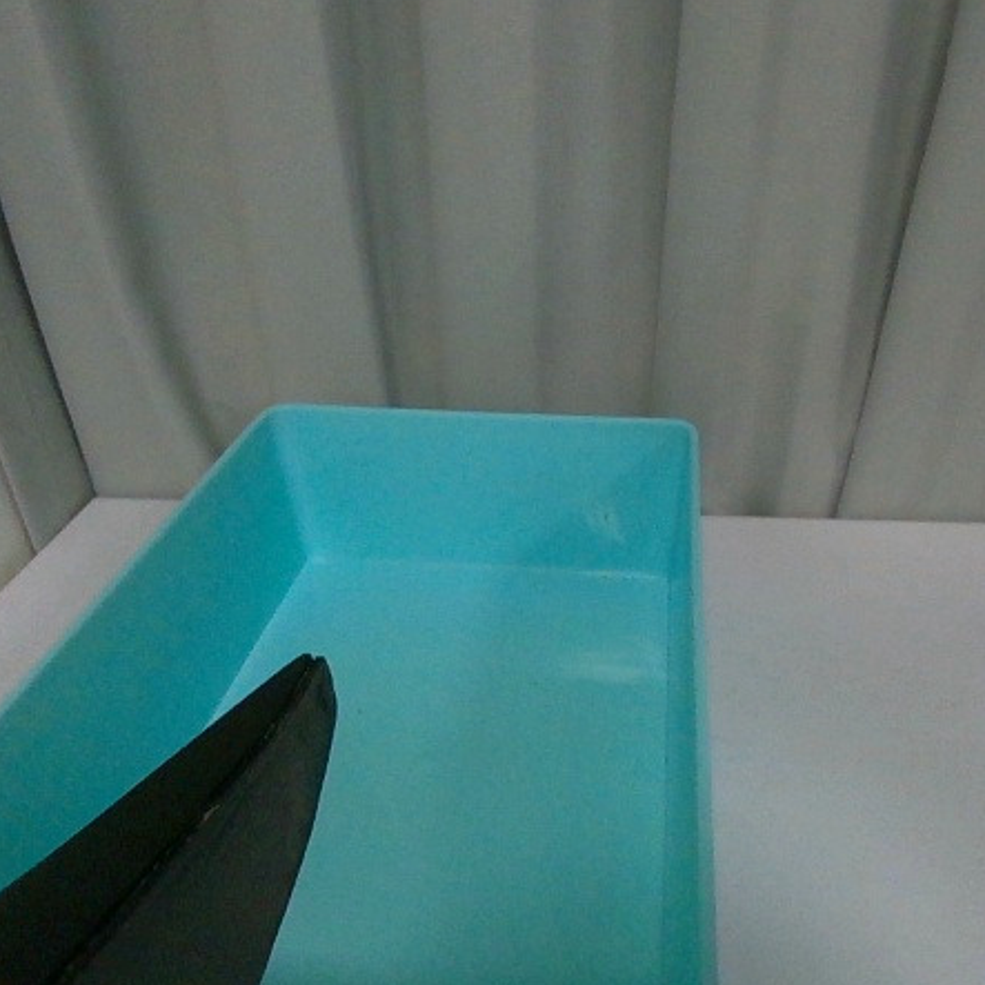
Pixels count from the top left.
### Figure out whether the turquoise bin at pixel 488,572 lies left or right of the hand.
left

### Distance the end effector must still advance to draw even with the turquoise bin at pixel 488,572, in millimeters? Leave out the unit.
354

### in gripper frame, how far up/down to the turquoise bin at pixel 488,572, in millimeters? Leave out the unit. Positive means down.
247

